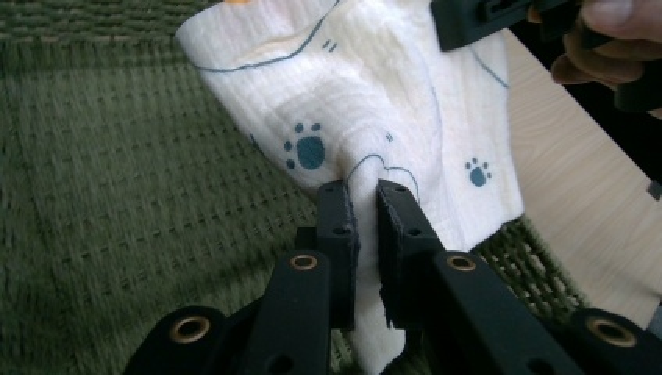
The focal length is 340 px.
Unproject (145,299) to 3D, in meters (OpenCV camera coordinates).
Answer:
(-0.121, 0.073, 0.220)

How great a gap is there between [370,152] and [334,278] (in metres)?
0.041

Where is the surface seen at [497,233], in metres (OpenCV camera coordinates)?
(0.112, 0.031, 0.228)

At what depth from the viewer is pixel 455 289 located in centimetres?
6.1

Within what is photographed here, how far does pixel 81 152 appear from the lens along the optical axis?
9.86 inches

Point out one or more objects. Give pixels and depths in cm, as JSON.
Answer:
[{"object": "woven basket wall", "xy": [117, 171], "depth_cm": 25.3}, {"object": "cloth", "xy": [367, 100], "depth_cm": 11.2}]

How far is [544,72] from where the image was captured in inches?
23.96

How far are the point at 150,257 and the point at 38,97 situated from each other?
0.156m

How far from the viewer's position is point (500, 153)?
7.13 inches

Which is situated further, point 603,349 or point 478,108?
point 478,108

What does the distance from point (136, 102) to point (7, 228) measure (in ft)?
0.491

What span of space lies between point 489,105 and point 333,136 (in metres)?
0.115

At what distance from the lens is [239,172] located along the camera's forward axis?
28.9 centimetres

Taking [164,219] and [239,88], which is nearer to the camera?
[239,88]

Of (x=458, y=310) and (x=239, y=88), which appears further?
(x=239, y=88)

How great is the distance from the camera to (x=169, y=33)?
32.4 cm

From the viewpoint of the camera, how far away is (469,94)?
174mm

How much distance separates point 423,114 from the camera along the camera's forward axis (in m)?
0.127
